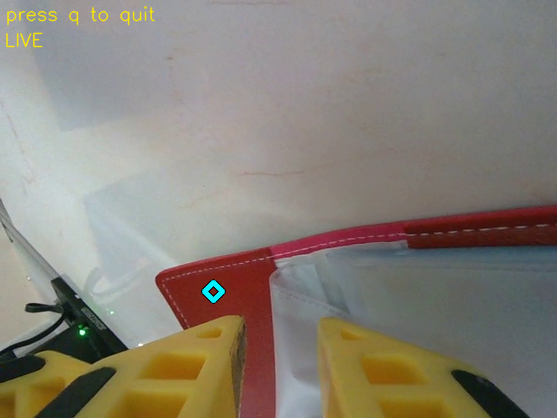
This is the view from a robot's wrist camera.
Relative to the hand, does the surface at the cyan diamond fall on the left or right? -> left
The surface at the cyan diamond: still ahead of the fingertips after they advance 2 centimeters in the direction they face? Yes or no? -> Yes
